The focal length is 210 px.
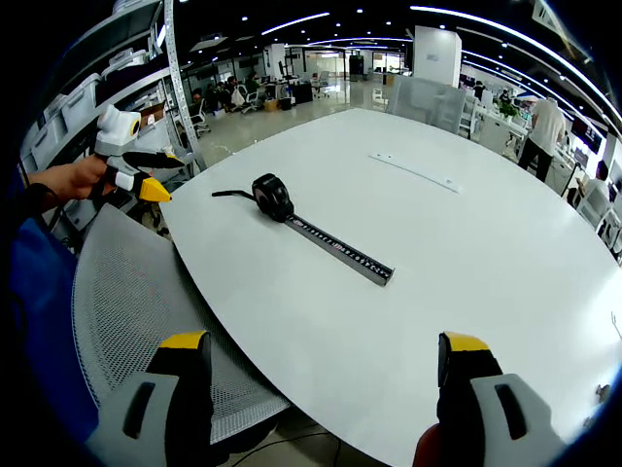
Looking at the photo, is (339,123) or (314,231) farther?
(339,123)

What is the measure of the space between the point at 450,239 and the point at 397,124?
0.74 meters

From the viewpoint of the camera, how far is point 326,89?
189.64 inches

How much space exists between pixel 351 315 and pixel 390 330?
0.06 meters

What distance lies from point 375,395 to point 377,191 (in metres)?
0.41

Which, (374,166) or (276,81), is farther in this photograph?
(276,81)

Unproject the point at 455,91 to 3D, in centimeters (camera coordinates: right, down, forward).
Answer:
(74.1, -79.7, 71.6)

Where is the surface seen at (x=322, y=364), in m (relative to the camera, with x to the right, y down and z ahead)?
(0.004, 0.162, 0.231)

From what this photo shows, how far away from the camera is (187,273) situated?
0.36 metres

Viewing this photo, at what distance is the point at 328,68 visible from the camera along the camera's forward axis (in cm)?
455.0

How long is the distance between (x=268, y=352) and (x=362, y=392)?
5.34 inches

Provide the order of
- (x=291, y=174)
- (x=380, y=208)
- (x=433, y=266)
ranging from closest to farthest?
(x=433, y=266)
(x=380, y=208)
(x=291, y=174)

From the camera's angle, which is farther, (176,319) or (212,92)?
(212,92)

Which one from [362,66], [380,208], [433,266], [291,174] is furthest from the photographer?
[362,66]

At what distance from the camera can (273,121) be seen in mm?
3500

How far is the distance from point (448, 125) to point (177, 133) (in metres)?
1.92

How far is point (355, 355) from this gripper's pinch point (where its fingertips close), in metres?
0.15

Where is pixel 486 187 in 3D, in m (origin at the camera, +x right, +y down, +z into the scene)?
(0.520, -0.159, 0.468)

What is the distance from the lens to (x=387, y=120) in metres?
0.87

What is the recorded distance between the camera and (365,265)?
0.31 m

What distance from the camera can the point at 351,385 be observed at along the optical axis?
0.683 feet

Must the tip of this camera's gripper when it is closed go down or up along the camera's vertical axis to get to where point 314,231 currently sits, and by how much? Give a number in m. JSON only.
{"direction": "up", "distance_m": 0.076}

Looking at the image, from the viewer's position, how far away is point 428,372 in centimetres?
20.4

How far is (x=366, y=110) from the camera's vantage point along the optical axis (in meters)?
1.01

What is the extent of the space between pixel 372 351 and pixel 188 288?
0.34m

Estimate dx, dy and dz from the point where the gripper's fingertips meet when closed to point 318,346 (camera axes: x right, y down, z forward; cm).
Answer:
(-0.5, 8.2, 12.2)

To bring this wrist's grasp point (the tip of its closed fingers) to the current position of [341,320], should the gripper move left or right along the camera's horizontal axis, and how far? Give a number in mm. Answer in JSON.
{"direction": "right", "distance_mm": 28}
